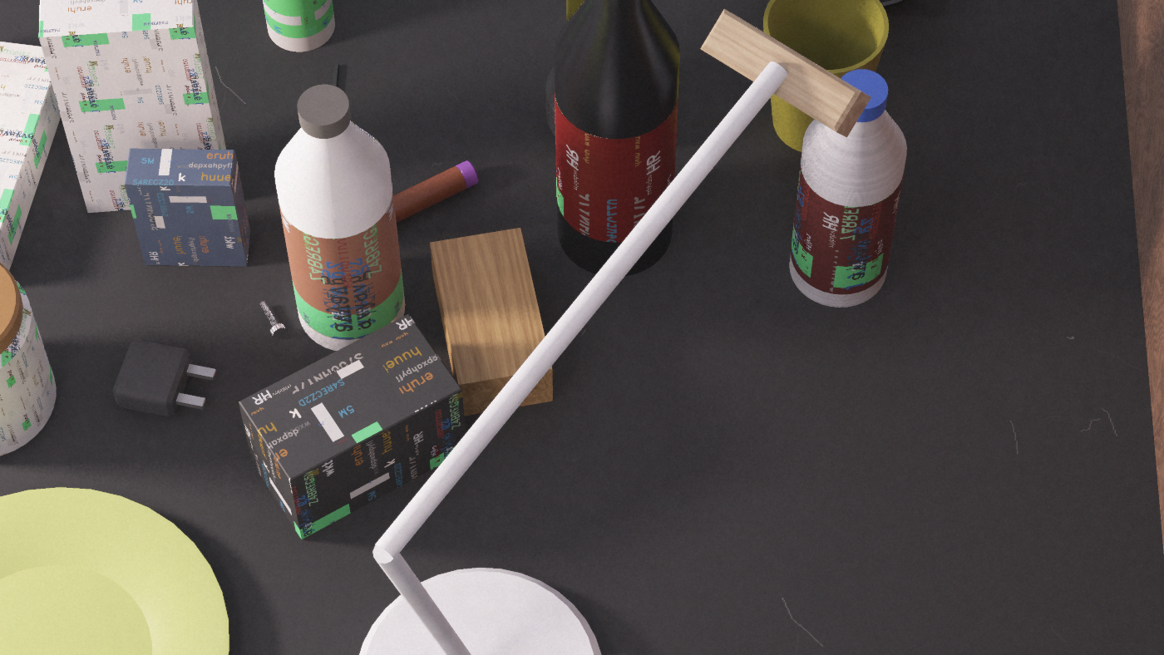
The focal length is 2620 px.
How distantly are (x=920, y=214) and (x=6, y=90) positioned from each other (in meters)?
0.615

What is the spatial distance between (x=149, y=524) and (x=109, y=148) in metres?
0.254

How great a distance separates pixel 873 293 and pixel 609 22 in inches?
11.43

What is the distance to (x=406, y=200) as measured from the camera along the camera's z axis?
5.666 feet

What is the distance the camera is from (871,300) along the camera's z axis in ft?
5.587

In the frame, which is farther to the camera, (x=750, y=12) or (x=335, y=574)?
(x=750, y=12)

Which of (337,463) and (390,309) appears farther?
(390,309)

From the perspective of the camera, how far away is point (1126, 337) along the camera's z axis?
5.534 feet

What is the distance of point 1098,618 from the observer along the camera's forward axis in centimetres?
157.8

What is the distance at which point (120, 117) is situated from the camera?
165.9 cm

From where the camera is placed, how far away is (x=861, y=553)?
5.259ft

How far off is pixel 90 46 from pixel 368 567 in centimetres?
36.0

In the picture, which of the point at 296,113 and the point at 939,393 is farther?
the point at 296,113

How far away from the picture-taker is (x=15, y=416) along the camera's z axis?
63.45 inches

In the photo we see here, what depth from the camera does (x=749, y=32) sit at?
1.399m

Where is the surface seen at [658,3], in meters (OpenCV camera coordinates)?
(0.054, -0.227, 1.838)

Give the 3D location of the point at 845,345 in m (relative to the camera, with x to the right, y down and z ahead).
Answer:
(0.169, 0.011, 1.684)

